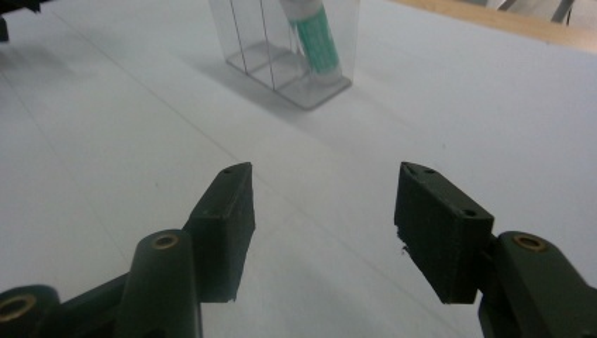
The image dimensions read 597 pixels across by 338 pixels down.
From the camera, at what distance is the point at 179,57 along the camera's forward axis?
0.329 m

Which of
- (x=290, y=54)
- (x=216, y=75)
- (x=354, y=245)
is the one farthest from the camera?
(x=216, y=75)

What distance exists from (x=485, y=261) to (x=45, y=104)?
0.361 meters

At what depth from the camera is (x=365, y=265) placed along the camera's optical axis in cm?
16.5

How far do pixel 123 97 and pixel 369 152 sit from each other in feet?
0.758

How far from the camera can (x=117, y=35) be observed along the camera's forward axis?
0.370 m

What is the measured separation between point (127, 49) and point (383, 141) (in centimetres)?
30.7

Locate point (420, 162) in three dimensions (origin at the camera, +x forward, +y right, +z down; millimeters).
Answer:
(209, 84, -4)

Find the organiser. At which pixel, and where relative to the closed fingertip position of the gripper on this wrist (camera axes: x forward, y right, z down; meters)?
(282, 57), offset (0.135, -0.021, -0.097)

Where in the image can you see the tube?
(313, 33)

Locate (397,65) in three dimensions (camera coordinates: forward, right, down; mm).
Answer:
(289, 94, -98)

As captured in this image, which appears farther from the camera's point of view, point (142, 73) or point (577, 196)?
point (142, 73)

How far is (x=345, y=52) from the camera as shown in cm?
25.9

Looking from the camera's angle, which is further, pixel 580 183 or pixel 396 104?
pixel 396 104

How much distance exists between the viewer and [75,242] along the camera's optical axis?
0.186 m

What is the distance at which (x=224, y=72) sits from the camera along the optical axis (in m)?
0.302

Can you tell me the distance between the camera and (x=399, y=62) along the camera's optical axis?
292mm

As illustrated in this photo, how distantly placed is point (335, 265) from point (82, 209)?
17.0 centimetres

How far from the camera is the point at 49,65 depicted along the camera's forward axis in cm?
33.3
